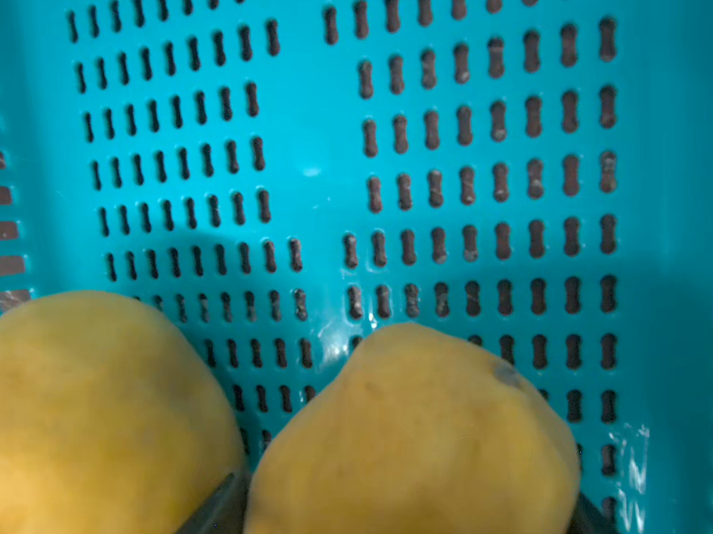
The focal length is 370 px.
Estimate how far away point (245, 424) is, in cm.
13.1
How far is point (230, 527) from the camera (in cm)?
8.1
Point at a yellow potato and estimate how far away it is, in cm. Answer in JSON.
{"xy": [414, 493], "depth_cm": 6.4}
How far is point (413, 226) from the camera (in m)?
0.11
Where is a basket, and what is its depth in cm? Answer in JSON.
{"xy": [592, 158], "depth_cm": 9.8}
